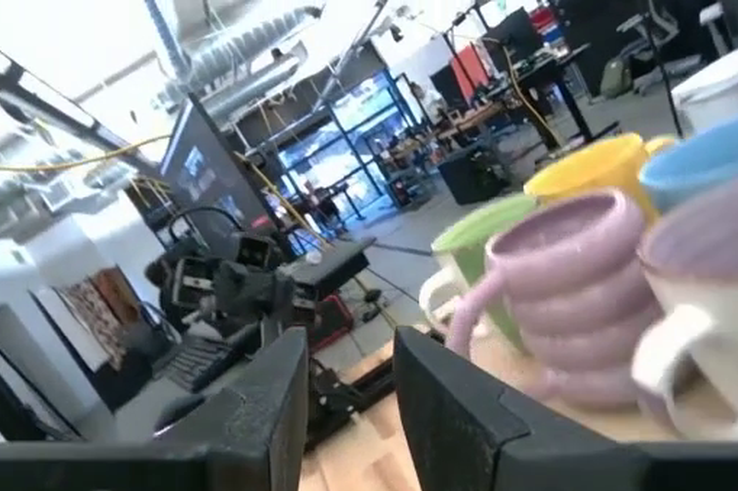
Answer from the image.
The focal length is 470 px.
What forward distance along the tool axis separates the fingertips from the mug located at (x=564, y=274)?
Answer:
Approx. 14.4 cm
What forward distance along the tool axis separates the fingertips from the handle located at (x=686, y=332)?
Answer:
Approx. 6.4 cm
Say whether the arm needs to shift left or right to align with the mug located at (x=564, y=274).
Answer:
Right
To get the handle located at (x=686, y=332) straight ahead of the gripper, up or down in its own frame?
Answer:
Down
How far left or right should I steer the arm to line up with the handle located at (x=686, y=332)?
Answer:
13.5 cm right
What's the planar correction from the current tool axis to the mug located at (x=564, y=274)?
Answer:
12.9 cm right and 4.1 cm down
